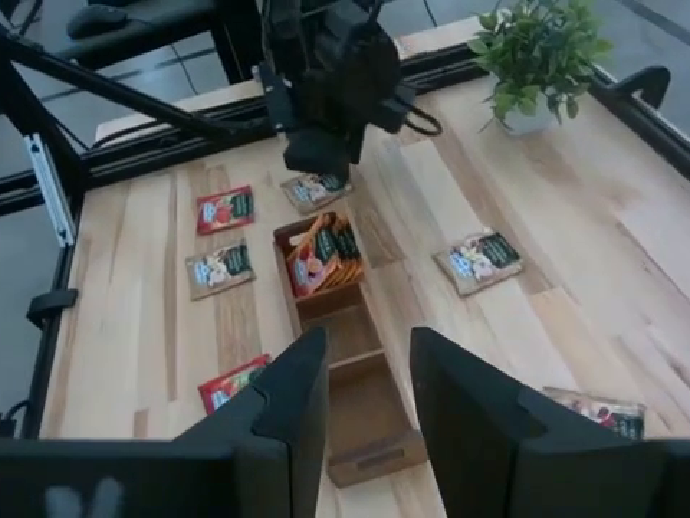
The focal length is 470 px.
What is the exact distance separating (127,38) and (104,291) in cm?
57.9

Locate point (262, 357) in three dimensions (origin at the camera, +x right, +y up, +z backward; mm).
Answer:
(-82, -97, -456)

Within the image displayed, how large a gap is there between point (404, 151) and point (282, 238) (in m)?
0.23

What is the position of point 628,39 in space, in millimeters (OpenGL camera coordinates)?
(1358, 1051, -2285)

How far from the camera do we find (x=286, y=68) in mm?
608

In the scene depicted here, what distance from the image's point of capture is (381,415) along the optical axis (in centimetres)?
39.9

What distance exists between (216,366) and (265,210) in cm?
21.5

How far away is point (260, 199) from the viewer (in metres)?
0.61

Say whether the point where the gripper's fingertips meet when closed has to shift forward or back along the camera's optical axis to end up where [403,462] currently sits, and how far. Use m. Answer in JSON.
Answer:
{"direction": "forward", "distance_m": 0.252}

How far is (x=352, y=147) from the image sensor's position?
53.6cm

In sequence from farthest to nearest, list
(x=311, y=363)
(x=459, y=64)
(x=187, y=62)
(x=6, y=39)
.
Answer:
(x=187, y=62)
(x=459, y=64)
(x=6, y=39)
(x=311, y=363)

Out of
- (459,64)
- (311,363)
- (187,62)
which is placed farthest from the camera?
(187,62)

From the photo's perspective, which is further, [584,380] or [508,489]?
[584,380]

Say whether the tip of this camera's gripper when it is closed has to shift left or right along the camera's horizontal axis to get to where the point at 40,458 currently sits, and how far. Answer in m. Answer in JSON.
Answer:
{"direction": "left", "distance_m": 0.029}

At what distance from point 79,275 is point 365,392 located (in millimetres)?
397

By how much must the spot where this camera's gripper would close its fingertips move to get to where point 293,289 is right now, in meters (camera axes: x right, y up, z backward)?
(-0.057, -0.012, -0.352)

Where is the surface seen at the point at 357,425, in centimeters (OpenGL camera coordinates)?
(1.0, -14.1, -39.7)

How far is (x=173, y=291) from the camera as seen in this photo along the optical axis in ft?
1.74

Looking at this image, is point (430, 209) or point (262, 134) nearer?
point (430, 209)

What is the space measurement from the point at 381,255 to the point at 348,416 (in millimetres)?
185

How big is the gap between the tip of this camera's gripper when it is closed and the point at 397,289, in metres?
0.38

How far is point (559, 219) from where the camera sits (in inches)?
20.08

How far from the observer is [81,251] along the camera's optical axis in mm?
597

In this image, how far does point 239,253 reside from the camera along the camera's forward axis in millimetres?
548

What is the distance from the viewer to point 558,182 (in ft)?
1.79

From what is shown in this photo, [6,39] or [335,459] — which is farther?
[6,39]

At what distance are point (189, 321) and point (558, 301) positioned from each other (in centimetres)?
37.7
